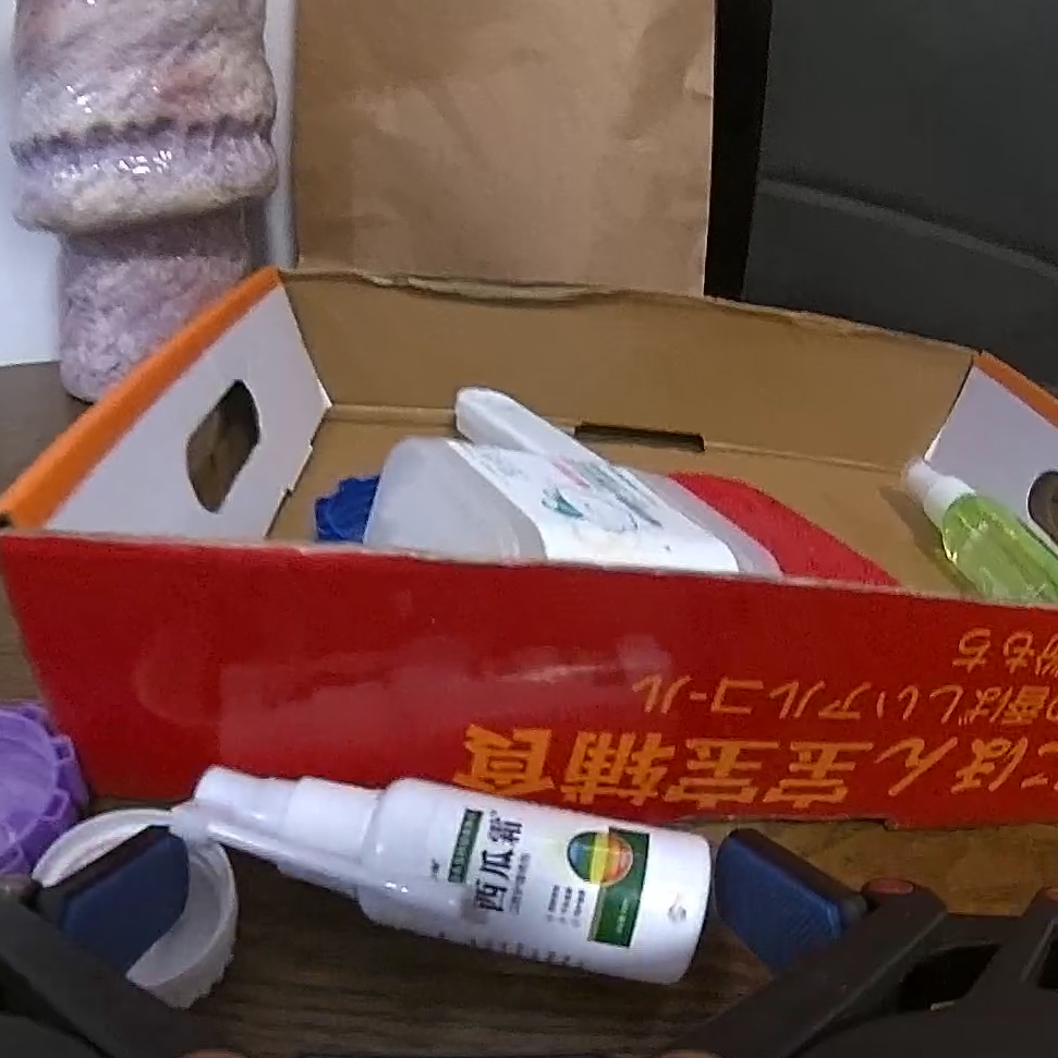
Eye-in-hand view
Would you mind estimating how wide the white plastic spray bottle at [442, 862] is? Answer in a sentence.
The white plastic spray bottle at [442, 862] has a width of 2.7cm.

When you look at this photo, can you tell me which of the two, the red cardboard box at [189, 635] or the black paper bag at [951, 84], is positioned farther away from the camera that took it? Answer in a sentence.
For the red cardboard box at [189, 635] versus the black paper bag at [951, 84], the deeper object is the black paper bag.

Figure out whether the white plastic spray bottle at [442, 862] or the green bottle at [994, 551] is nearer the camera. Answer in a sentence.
Looking at the green bottle at [994, 551] and the white plastic spray bottle at [442, 862], what sits nearer the lens is the white plastic spray bottle.

